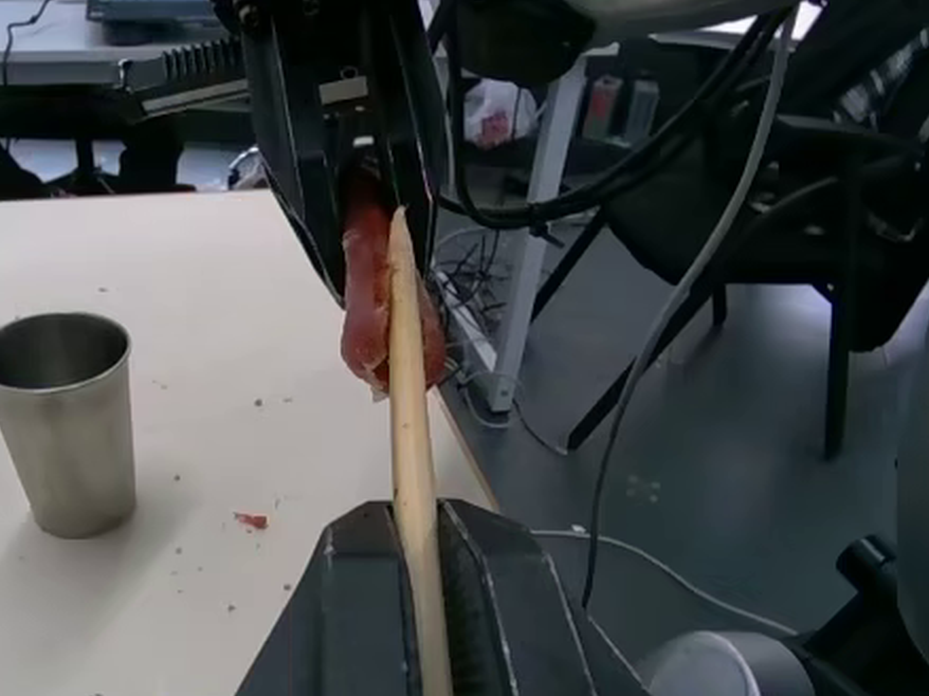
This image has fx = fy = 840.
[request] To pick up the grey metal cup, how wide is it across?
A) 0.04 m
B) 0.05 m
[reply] B) 0.05 m
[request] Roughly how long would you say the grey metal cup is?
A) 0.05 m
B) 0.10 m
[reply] B) 0.10 m
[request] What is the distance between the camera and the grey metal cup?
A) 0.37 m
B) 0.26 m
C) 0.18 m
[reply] A) 0.37 m
